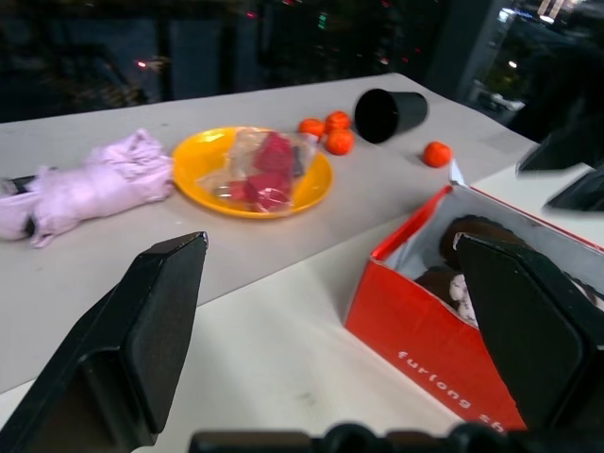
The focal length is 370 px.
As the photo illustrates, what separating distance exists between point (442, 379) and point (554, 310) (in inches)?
8.35

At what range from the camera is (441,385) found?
0.26 meters

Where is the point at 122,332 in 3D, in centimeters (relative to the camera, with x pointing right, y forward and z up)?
(-2.9, 6.0, -1.7)

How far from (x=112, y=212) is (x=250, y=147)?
170 millimetres

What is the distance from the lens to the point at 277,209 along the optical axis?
1.270ft

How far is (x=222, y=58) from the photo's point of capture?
95.5 centimetres

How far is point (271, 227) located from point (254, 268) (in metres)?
0.06

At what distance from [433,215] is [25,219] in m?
0.36

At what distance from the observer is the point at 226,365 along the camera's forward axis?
269 mm

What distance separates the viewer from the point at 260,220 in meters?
0.41

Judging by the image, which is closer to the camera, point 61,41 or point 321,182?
point 321,182

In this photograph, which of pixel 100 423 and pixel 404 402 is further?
pixel 404 402

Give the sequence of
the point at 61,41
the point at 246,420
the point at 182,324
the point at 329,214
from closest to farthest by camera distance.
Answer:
1. the point at 182,324
2. the point at 246,420
3. the point at 329,214
4. the point at 61,41

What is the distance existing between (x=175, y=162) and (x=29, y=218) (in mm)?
151

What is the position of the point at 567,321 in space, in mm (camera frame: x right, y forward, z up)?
(46, 63, -16)

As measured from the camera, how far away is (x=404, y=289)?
0.24 metres

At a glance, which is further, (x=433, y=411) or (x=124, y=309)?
(x=433, y=411)

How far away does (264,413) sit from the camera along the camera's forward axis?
0.808 feet

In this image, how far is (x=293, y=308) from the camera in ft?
1.04

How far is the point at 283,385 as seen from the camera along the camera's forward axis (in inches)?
10.37

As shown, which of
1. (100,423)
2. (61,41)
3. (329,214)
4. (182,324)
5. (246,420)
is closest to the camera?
(100,423)

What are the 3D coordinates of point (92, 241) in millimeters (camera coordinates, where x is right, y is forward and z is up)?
(-197, 346, -13)

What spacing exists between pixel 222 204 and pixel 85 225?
0.14 meters
